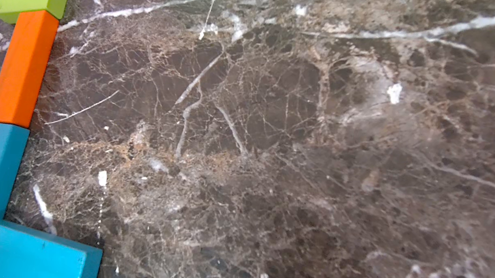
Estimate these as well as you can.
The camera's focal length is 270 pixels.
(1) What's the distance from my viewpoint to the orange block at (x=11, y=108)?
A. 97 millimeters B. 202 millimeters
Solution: B.
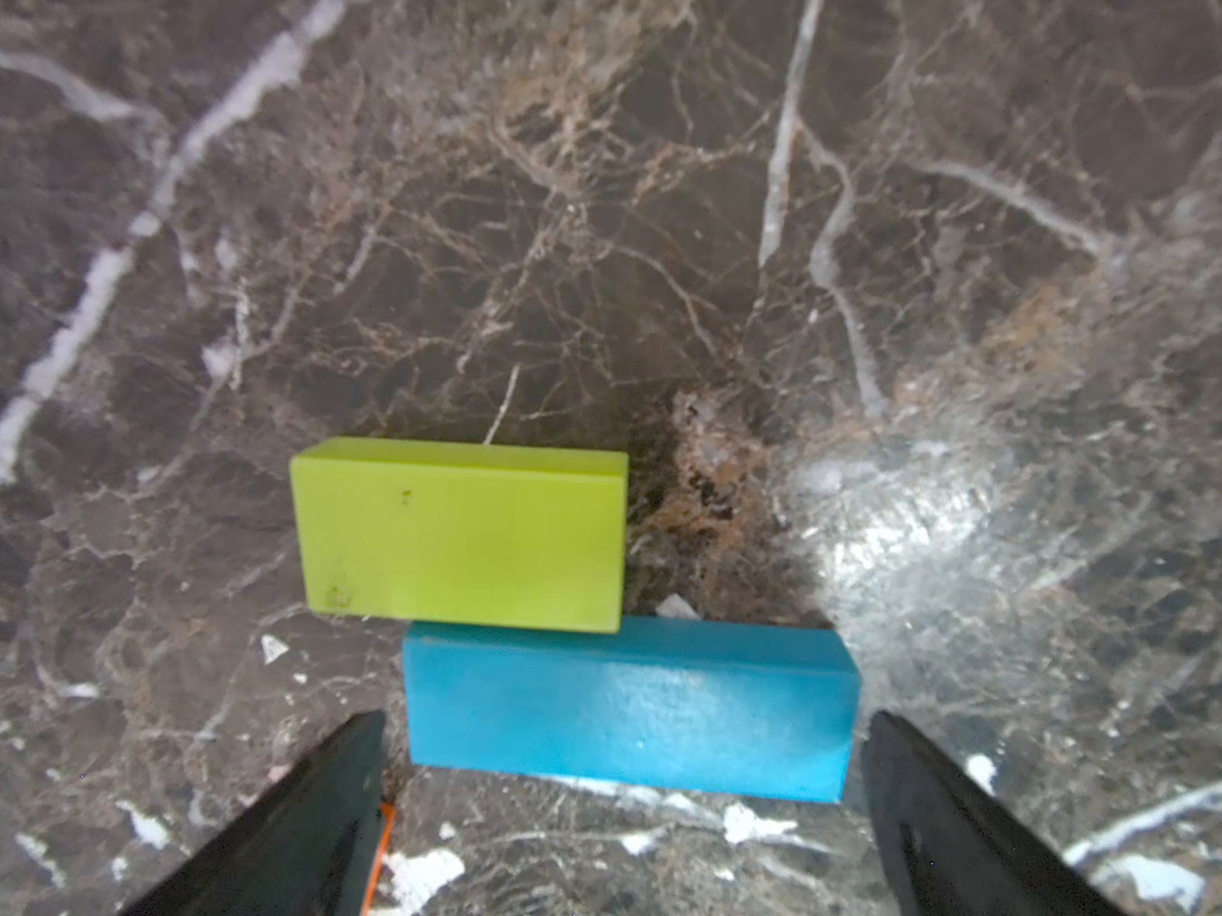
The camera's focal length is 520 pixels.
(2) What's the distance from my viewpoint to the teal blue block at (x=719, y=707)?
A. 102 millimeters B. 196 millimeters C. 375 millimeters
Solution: A.
